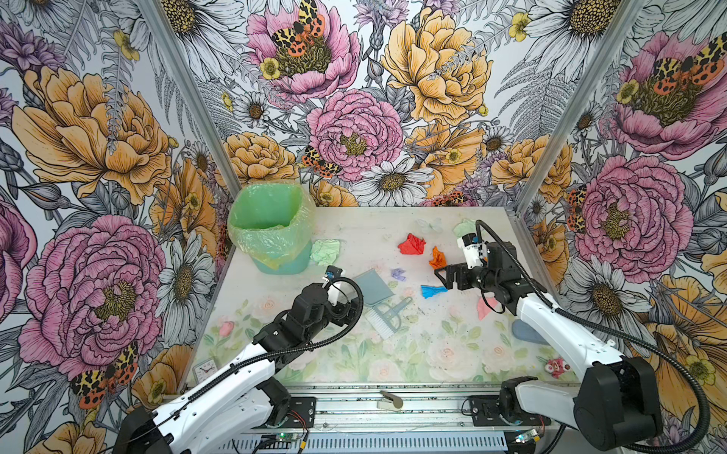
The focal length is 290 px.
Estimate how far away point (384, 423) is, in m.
0.74
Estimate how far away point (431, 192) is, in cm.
121.5
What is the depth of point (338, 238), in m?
1.13
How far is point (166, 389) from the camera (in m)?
0.79
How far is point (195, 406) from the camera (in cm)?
44.4
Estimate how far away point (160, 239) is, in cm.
76.0
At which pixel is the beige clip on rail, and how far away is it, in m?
(392, 401), 0.754 m
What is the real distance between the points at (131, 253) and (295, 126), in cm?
59.5
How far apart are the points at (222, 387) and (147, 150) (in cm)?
60.7
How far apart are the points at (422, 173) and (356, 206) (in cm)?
32.0
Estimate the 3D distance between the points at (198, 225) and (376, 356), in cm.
69.8
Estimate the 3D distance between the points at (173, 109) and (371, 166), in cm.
63.5
